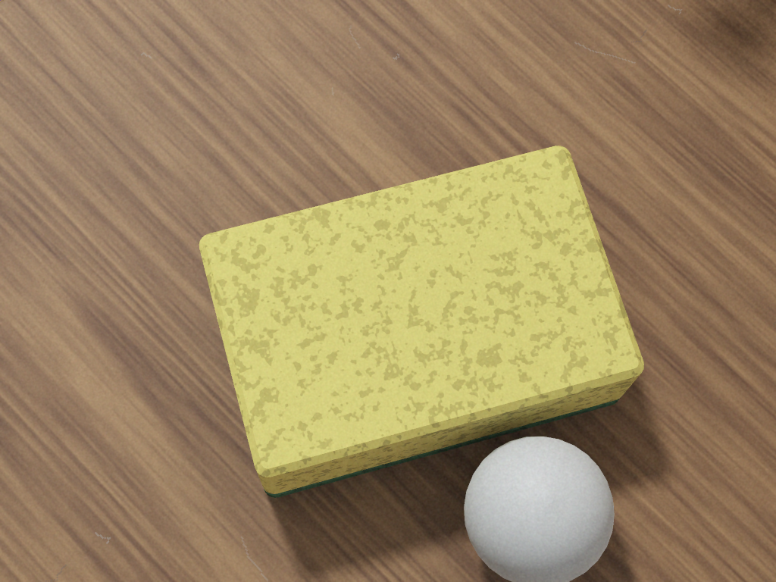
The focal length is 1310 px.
(1) How far away from the viewer does point 44,433 sit, in cm?
Solution: 40.0 cm
(2) what is distance of the sponge located at 418,319 to the camera
Report lengths in cm.
Solution: 37.3 cm
(3) What's the range from the camera to the ball located at 539,511, in cm?
Solution: 35.4 cm
(4) How do point 430,376 and point 624,223 compare, which is closer to the camera?
Solution: Point 430,376
(5) distance from camera to point 473,438, in cm?
Solution: 39.2 cm
(6) Where along the depth axis is point 179,549, counting from the camera, in cm?
Solution: 39.0 cm
